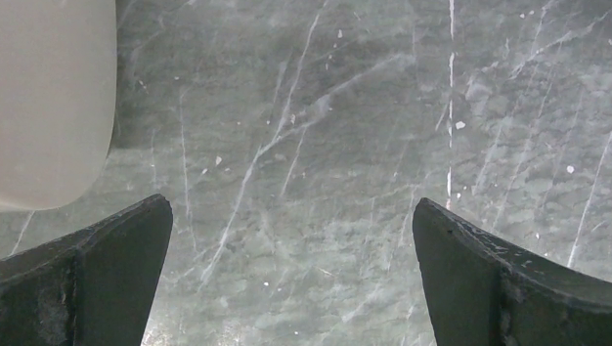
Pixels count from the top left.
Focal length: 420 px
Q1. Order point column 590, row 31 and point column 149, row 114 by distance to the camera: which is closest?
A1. point column 149, row 114

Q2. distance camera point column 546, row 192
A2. 37.1 centimeters

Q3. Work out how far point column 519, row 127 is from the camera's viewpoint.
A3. 37.0 centimeters

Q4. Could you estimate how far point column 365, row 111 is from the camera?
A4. 34.8 centimeters

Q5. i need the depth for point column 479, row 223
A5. 36.0 centimeters

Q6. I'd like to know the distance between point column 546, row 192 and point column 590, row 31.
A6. 16.0 centimeters

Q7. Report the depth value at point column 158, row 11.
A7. 32.5 centimeters

